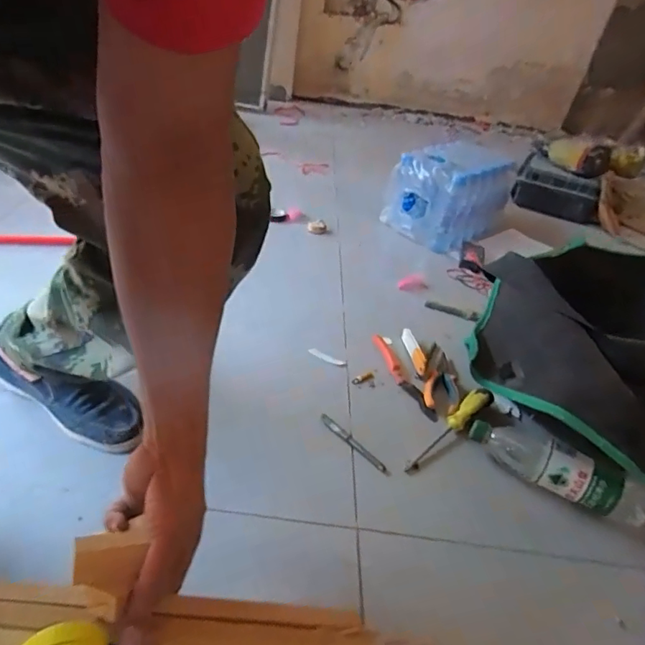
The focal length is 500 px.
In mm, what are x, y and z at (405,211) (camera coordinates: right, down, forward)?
(210, -298, 1357)

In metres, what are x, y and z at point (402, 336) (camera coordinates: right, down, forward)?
(0.146, 0.025, 0.977)

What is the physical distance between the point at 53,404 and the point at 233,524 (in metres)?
0.300

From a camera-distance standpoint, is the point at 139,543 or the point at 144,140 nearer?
the point at 144,140

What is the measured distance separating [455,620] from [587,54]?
257.3 centimetres

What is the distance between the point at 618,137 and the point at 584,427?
2415 mm

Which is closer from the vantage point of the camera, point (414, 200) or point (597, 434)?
point (597, 434)

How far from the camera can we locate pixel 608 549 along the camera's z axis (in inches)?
26.37

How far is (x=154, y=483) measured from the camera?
40.0 centimetres

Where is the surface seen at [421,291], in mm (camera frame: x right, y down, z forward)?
(212, -70, 1140)

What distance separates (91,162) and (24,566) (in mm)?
471

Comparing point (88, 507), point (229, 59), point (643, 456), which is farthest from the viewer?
point (88, 507)

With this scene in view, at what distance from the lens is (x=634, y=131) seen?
2379 millimetres

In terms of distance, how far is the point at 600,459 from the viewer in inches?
27.76

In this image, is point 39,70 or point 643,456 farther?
point 643,456

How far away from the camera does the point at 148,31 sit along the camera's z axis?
0.767ft

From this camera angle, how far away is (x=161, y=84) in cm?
27.9

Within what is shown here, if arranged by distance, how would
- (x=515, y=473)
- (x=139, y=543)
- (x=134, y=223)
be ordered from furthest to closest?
(x=515, y=473), (x=139, y=543), (x=134, y=223)

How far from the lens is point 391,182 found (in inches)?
53.96

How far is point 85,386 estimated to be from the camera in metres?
0.674

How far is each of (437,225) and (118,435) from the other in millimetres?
960

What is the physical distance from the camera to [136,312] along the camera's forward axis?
0.343 m

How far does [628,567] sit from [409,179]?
96.1 cm
